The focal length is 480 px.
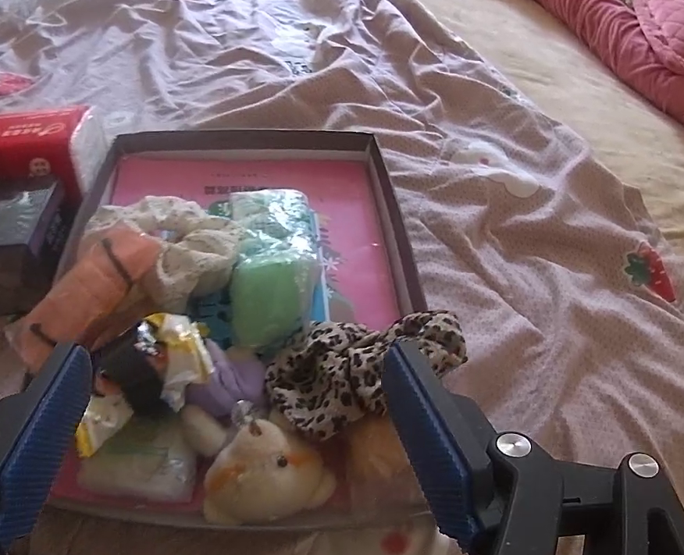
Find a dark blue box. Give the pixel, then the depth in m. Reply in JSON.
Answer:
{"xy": [8, 240], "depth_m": 0.246}

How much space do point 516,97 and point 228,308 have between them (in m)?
0.438

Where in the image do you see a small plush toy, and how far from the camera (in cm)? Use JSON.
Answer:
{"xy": [265, 474], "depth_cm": 20.7}

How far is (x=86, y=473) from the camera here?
0.204m

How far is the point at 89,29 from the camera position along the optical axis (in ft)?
1.886

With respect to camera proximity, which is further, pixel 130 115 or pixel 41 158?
pixel 130 115

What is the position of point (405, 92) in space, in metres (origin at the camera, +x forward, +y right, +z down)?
(0.514, 0.078, -0.204)

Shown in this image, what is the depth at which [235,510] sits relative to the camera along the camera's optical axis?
0.662 feet

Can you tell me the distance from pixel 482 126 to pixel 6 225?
45.3 centimetres

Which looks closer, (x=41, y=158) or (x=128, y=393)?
(x=128, y=393)

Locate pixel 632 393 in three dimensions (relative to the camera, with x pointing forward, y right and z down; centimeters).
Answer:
(28.9, 20.7, 8.5)

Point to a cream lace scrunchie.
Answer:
(188, 249)

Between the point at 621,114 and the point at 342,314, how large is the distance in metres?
0.523

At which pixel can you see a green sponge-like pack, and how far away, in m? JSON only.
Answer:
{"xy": [272, 292], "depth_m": 0.253}

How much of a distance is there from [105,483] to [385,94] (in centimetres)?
46.3

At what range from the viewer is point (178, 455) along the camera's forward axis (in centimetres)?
21.7

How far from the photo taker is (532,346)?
30.9 cm

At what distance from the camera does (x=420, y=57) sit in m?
0.547

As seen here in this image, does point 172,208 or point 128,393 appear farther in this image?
point 172,208

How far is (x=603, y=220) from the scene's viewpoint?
0.379 m

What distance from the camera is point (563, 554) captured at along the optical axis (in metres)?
0.247

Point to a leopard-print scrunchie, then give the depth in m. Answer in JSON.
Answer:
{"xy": [343, 374], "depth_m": 0.223}
